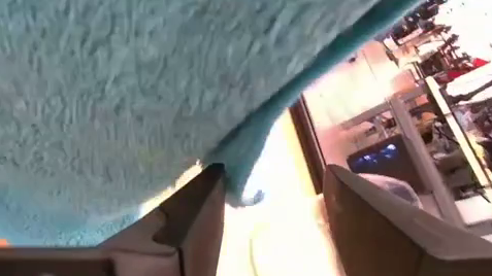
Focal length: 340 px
- Q: Based on the wrist camera image, which vertical direction must the end effector shift to point directly at the teal cloth at (111, 79)?
= up
- Is the teal cloth at (111, 79) on the left or right of the gripper as seen in the photo?
= left
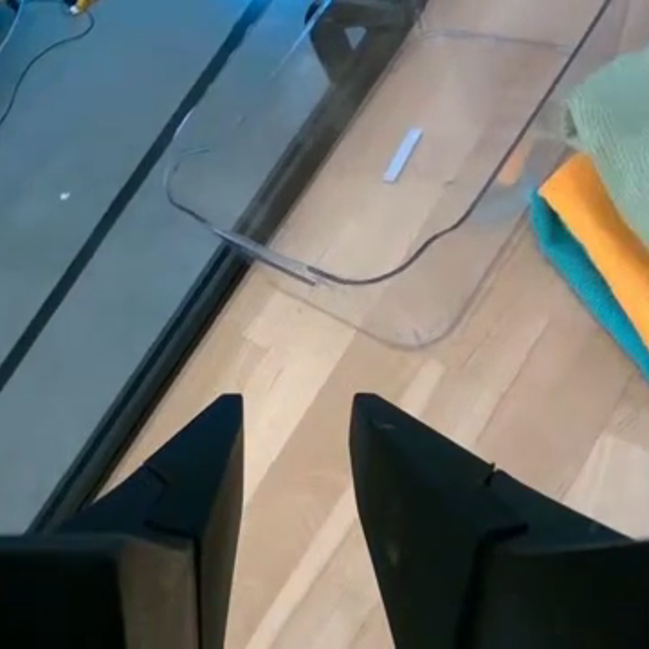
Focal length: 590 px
- Is the teal towel at (565, 253) on the left or right of the gripper as seen in the photo?
= right
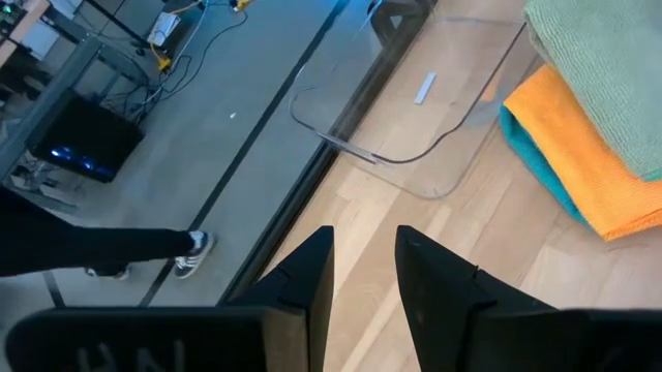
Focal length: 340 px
- Is the teal towel at (518, 138) on the left or right of the gripper as seen in the photo?
= right
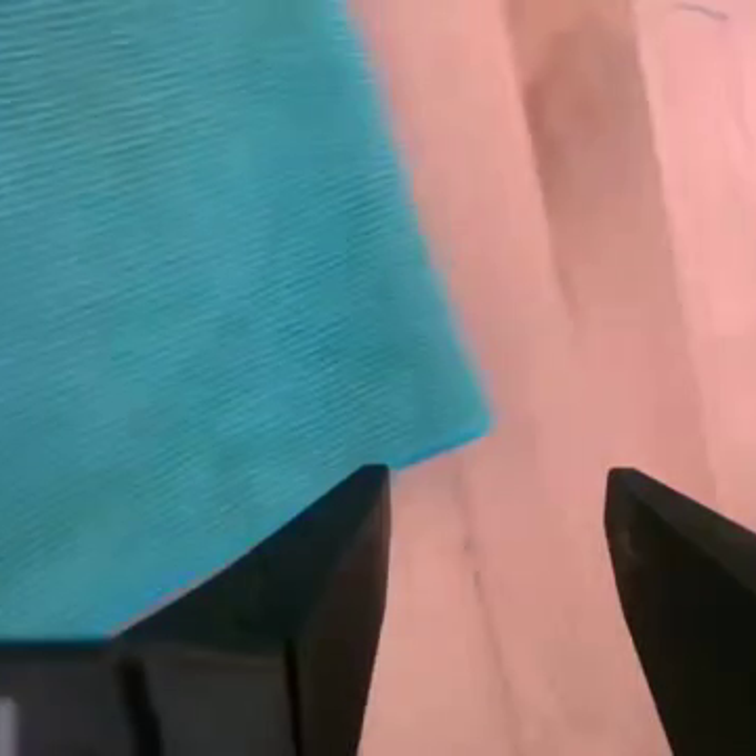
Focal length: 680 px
- Is the teal cloth at (114, 324) on the left or right of the gripper as seen in the photo?
= left
